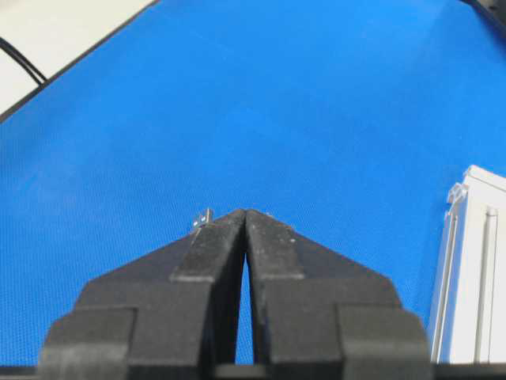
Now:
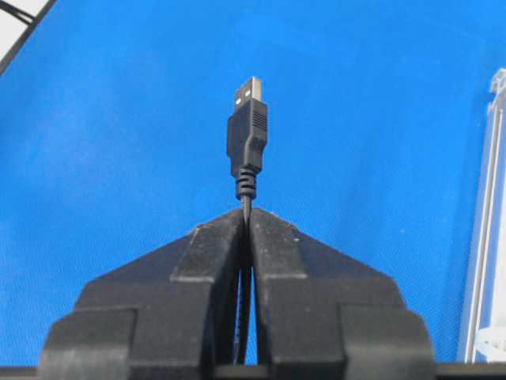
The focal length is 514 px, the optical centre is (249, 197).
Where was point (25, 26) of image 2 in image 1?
[36, 85]
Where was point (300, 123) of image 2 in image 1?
[277, 202]
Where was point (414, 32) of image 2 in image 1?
[382, 144]
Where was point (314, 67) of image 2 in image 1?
[293, 158]
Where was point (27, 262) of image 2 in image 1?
out of view
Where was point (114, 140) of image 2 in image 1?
[102, 191]
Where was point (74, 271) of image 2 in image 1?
[42, 303]
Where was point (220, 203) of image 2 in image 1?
hidden
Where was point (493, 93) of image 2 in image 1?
[449, 203]
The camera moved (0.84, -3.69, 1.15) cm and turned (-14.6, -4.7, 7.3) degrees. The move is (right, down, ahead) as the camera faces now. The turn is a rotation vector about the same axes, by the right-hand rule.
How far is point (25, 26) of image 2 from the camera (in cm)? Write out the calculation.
Match in image 1: (36, 85)
Lens distortion: small
Corrected for the turn = (36, 85) rotated by (14.6, 4.7, -7.3) degrees = (47, -29)
Shift in y = -29 - 26 = -55 px
Pixels from centre = -29 - 197 = -226 px
Depth = (focal length * move down - pixels from centre * move ahead) / shift = (514 * (-3.69) - (-226) * 1.15) / (-55) = (-1896.66 - (-259.9)) / (-55) = -1636.76 / (-55) = 29.8 cm
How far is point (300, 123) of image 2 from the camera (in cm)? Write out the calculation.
Match in image 1: (277, 202)
Lens distortion: small
Corrected for the turn = (277, 202) rotated by (14.6, 4.7, -7.3) degrees = (313, 62)
Shift in y = 62 - 123 = -61 px
Pixels from centre = 62 - 197 = -135 px
Depth = (focal length * move down - pixels from centre * move ahead) / shift = (514 * (-3.69) - (-135) * 1.15) / (-61) = (-1896.66 - (-155.25)) / (-61) = -1741.41 / (-61) = 28.5 cm
